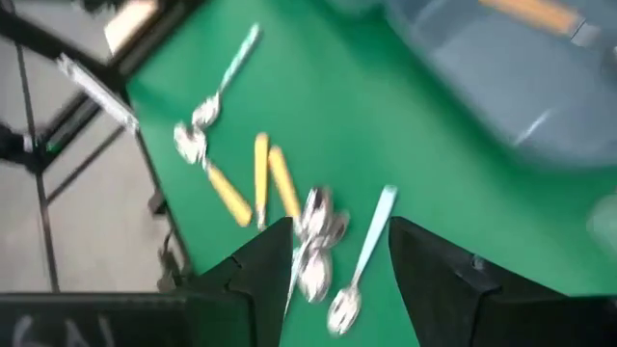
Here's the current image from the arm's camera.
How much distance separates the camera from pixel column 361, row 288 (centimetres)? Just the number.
32.9
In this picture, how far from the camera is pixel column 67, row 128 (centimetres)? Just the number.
61.8
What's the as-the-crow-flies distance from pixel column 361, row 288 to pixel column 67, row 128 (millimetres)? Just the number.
645
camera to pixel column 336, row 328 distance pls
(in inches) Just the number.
12.6
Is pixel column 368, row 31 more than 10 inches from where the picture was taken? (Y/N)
Y
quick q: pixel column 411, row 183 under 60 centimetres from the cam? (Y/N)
Y
